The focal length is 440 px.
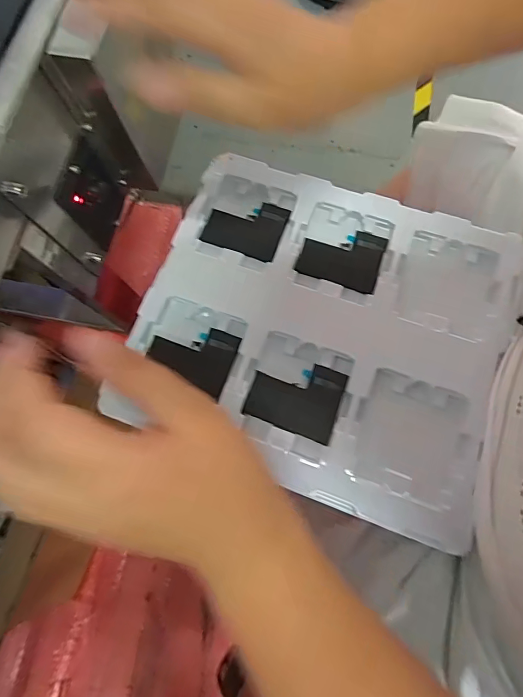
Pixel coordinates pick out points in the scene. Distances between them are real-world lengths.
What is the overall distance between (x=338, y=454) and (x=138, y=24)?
0.325 metres

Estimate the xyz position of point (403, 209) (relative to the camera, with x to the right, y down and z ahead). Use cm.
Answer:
(14.1, -13.9, 41.1)

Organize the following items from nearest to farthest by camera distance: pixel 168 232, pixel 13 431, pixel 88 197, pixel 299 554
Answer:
pixel 13 431 → pixel 299 554 → pixel 88 197 → pixel 168 232

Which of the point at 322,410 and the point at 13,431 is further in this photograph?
the point at 322,410

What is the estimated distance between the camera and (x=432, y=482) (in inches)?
14.43

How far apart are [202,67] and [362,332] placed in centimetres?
26.2

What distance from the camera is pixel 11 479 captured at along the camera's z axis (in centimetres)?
17.1

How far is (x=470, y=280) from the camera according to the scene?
1.303 ft

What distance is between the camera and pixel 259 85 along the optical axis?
0.189 meters

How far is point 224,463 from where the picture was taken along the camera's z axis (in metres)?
0.196

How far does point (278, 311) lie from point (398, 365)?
115 millimetres

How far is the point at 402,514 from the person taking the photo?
36.2 centimetres

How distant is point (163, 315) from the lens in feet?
1.342

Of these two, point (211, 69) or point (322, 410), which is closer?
point (211, 69)

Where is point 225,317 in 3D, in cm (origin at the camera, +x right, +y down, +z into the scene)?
(-3.2, -3.2, 40.3)

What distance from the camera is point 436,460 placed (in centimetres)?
37.0

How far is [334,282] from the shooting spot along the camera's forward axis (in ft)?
1.330

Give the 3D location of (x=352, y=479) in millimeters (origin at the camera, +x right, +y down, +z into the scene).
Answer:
(74, 100, 370)

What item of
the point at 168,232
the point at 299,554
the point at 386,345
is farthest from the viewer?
the point at 168,232

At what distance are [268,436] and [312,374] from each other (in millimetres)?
63

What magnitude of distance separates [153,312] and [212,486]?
0.811 feet

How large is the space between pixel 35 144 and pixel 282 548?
436 mm

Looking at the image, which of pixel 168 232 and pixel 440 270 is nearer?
pixel 440 270
